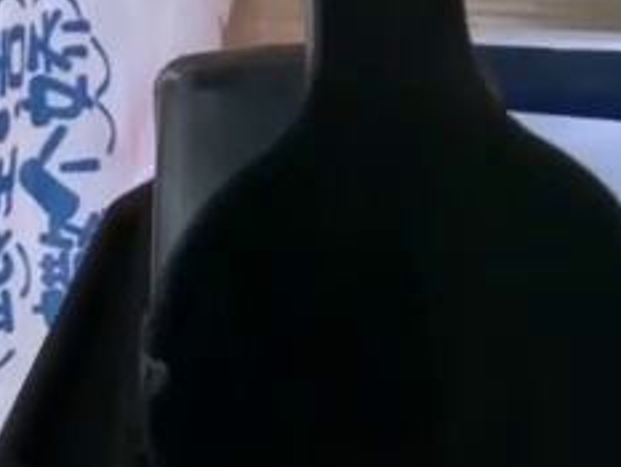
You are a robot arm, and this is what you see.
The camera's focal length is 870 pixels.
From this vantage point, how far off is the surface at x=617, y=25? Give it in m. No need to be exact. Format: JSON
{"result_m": 0.22}
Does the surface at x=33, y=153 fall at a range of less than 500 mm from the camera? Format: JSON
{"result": true}
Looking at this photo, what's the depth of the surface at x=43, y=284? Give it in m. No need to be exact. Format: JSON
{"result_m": 0.25}
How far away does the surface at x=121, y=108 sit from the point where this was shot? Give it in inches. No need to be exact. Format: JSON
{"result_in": 10}
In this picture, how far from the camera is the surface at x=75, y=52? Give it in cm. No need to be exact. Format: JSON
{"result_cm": 24}
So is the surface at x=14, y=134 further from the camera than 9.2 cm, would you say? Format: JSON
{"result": true}
